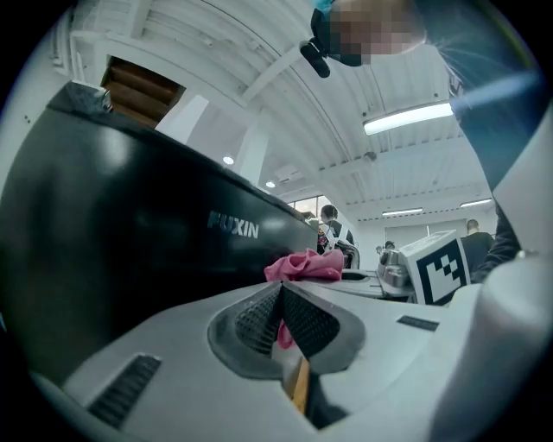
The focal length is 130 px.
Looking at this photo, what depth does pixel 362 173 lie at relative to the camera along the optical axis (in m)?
2.444

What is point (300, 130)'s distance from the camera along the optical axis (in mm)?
1798

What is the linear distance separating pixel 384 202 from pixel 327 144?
8.653 feet

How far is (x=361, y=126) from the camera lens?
4.839 ft

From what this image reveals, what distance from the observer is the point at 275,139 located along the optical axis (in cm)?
173.2

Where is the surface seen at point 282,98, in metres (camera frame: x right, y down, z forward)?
(0.032, -1.532, 1.337)

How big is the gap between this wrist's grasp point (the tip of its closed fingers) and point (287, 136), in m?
2.164

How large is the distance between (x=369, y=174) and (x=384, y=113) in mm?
1431

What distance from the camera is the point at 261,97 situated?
1354 mm

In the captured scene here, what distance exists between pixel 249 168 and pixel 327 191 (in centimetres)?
218.3

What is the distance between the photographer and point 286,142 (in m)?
1.824

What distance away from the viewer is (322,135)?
5.956 feet

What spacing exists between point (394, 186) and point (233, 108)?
3574mm

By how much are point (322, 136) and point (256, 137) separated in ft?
3.683

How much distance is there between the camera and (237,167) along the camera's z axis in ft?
4.180

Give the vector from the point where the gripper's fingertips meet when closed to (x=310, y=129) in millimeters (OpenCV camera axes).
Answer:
(461, -1404, 1627)

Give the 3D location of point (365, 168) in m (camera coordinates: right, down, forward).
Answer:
(1.532, -0.878, 2.007)

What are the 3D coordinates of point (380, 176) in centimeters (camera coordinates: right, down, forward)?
(219.4, -90.6, 237.2)

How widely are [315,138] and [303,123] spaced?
337mm

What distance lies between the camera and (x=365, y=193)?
3101 millimetres
